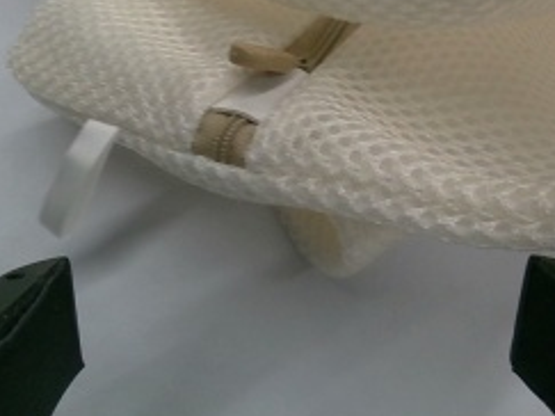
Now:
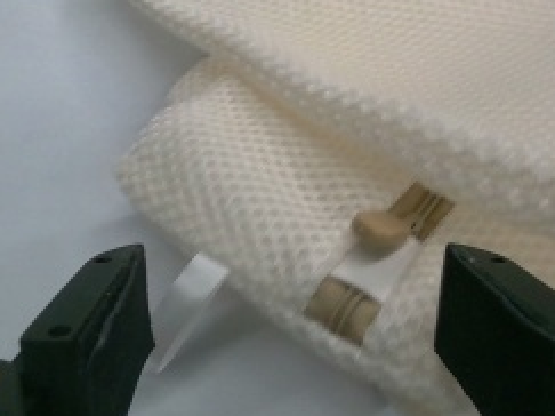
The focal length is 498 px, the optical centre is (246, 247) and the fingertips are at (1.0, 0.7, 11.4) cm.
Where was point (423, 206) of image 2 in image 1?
[316, 47]
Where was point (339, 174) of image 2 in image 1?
[226, 25]
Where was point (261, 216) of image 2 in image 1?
[143, 65]
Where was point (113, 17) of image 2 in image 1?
out of view
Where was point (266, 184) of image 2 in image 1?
[149, 39]
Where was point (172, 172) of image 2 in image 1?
[56, 43]
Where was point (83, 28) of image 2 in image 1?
out of view
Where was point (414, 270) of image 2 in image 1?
[301, 93]
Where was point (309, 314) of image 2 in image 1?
[196, 149]
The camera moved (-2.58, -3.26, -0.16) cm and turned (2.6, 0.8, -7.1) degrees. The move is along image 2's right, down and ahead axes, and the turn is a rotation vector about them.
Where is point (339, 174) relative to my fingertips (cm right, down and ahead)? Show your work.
In image 1: (226, 25)
Lens distortion: small
With the camera's turn undone = (226, 25) rotated by (-2.6, -0.8, 7.1) degrees = (245, 50)
Parallax in y = 50 − 174 = -124 px
Pixels from centre = 50 − 247 = -197 px
Depth = (focal length × move down − pixels from centre × move ahead) ÷ parallax = (498 × (-3.26) − (-197) × (-0.16)) ÷ (-124) = (-1623.48 − 31.52) ÷ (-124) = -1655 ÷ (-124) = 13.3 cm
Right of the camera = (x − centre x) × depth ÷ focal length = (339 − 246) × 13.3 ÷ 498 = 2.5 cm
Down from the camera = (y − centre y) × depth ÷ focal length = (174 − 247) × 13.3 ÷ 498 = -1.9 cm
From the fingertips = (right, down, depth) − fingertips = (2.5, -1.9, 13.3) − (1.0, 0.7, 11.4) = (1.5, -2.6, 1.9) cm
If I closed now, would that point be between the fingertips? no
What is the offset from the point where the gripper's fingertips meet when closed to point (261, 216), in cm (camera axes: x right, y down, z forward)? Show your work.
In image 1: (143, 65)
Lens distortion: small
With the camera's turn undone = (143, 65) rotated by (-2.6, -0.8, 7.1) degrees = (159, 78)
Parallax in y = 78 − 216 = -138 px
Pixels from centre = 78 − 247 = -169 px
Depth = (focal length × move down − pixels from centre × move ahead) ÷ parallax = (498 × (-3.26) − (-169) × (-0.16)) ÷ (-138) = (-1623.48 − 27.04) ÷ (-138) = -1650.52 ÷ (-138) = 12.0 cm
Right of the camera = (x − centre x) × depth ÷ focal length = (261 − 246) × 12.0 ÷ 498 = 0.4 cm
Down from the camera = (y − centre y) × depth ÷ focal length = (216 − 247) × 12.0 ÷ 498 = -0.7 cm
From the fingertips = (right, down, depth) − fingertips = (0.4, -0.7, 12.0) − (1.0, 0.7, 11.4) = (-0.6, -1.4, 0.6) cm
If I closed now, would that point be between the fingertips? maybe
